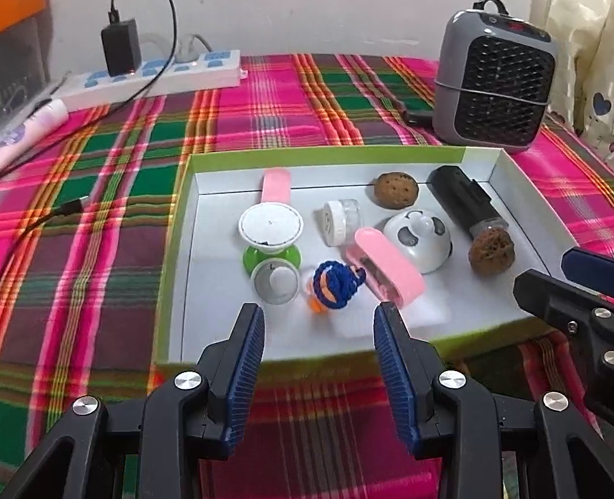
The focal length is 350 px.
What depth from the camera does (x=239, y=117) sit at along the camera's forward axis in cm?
32.1

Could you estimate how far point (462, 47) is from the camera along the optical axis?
233 mm

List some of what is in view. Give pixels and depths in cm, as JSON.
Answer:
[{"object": "tray", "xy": [181, 269], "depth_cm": 18.5}]

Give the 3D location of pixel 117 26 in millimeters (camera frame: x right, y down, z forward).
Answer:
(-228, -256, 311)

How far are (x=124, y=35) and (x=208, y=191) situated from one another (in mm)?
267

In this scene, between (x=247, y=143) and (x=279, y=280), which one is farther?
(x=247, y=143)

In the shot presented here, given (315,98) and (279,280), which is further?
(315,98)

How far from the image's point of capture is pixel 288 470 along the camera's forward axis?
0.133 metres

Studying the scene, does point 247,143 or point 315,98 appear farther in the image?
point 315,98

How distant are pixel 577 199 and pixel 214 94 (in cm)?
40.1

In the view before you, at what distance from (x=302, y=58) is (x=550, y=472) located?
1.710 ft

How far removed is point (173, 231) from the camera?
17.7 cm

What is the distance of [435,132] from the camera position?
0.993 ft

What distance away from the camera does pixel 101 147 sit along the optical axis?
29.1 centimetres

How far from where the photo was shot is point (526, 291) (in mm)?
133

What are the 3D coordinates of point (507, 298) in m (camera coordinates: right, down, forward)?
(0.124, 0.033, 0.192)

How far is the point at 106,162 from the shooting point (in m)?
0.273

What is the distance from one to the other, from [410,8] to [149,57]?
1.487 feet
